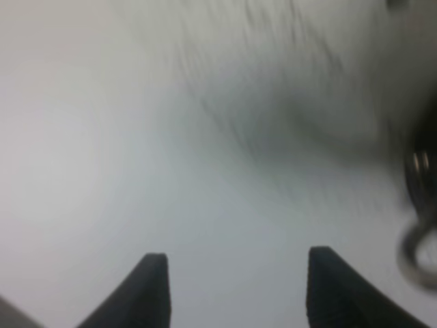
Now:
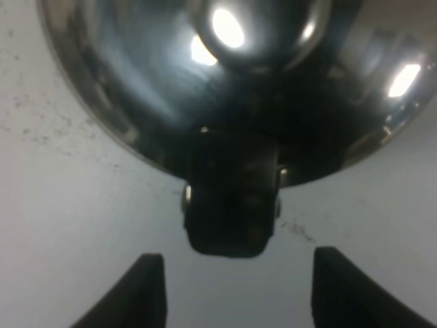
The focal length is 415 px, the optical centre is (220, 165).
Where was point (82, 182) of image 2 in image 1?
[306, 240]
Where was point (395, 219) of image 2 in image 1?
out of view
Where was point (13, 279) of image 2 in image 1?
[202, 295]
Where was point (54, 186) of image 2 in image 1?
[283, 234]
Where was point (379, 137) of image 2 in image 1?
out of view
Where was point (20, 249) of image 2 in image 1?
[224, 272]
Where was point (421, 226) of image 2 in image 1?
out of view
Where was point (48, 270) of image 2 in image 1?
[235, 298]
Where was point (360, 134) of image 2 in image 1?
out of view
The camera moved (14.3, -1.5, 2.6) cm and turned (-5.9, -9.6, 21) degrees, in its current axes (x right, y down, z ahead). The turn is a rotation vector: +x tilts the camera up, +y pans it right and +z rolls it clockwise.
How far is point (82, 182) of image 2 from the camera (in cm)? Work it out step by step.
Same point in image 1: (306, 240)
Lens distortion: small
With the camera's turn undone = (306, 240) rotated by (5.9, 9.6, -21) degrees = (394, 150)
Shift in x = 394 - 82 = 312 px
Pixels from centre = 394 - 220 = 174 px
Depth = (focal length * move right - pixels from centre * move ahead) / shift = (415 * 14.3 - 174 * 2.6) / 312 = (5934.5 - 452.4) / 312 = 5482.1 / 312 = 17.6 cm
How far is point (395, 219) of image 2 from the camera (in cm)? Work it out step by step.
Same point in image 1: out of view, so can't triangulate
Estimated depth ≈ 18.3 cm
